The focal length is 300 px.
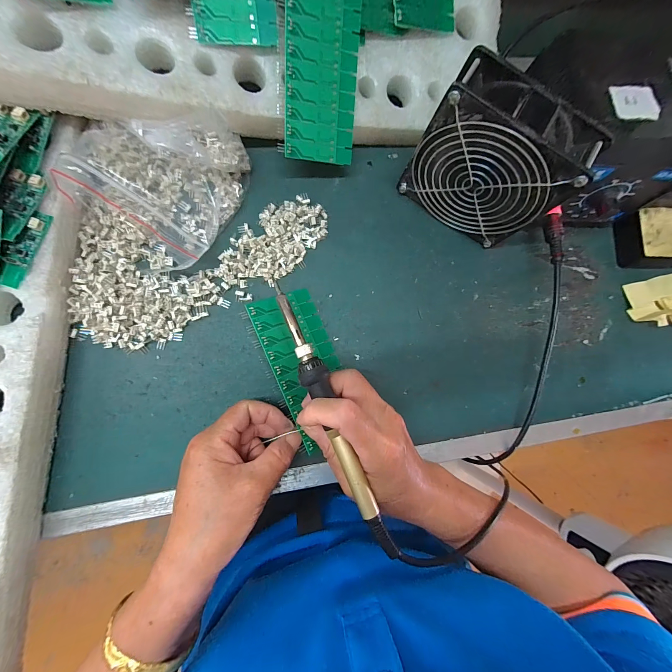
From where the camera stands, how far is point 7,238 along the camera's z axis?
0.730 ft

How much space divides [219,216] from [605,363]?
425 millimetres

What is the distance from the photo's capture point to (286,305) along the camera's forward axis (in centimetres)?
22.5

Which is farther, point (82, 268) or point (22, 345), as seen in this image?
point (82, 268)

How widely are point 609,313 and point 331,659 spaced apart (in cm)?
39.9

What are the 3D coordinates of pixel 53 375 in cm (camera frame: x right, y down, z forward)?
(-22.9, 3.2, 24.3)

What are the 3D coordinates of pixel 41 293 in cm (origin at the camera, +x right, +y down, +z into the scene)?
(-22.8, -3.3, 23.1)

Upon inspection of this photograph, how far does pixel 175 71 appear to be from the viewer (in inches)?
9.21

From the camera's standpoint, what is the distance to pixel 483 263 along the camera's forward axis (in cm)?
31.6

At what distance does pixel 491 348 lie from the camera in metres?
0.310

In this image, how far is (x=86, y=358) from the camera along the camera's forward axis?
0.849 feet

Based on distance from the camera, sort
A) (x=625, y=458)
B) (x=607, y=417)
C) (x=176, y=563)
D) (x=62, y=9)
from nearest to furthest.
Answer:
(x=176, y=563)
(x=62, y=9)
(x=607, y=417)
(x=625, y=458)

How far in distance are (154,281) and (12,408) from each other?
13.5 cm

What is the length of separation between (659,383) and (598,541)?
444 millimetres

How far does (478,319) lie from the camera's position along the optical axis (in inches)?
12.26

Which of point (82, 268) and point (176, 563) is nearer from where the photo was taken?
point (176, 563)

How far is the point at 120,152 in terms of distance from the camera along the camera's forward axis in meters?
0.263

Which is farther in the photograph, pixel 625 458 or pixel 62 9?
pixel 625 458

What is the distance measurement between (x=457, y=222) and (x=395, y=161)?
94 mm

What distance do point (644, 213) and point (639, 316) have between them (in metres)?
0.111

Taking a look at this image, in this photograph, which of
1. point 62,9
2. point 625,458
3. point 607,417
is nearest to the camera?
point 62,9

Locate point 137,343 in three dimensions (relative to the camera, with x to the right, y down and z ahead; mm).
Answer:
(-175, 7, 263)

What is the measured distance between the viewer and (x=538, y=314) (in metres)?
0.317
